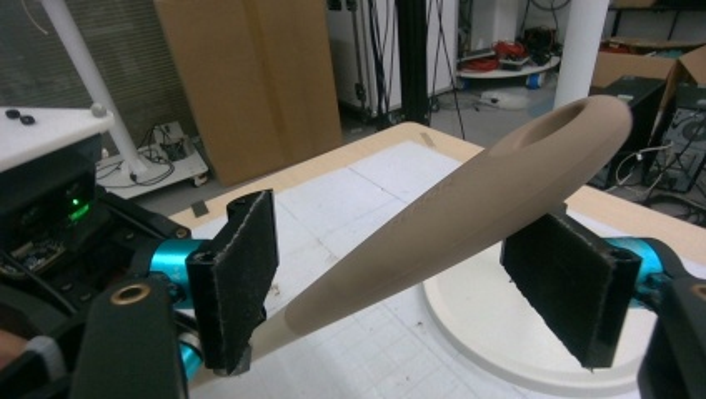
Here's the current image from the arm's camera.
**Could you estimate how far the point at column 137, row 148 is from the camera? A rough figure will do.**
226 cm

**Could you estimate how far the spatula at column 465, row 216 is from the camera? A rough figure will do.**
8 cm

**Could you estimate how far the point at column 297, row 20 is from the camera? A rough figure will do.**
170 cm

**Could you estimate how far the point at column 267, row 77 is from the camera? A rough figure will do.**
173 cm

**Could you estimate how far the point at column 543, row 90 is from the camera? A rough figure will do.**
255 cm

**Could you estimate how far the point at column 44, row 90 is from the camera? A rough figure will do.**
192 cm

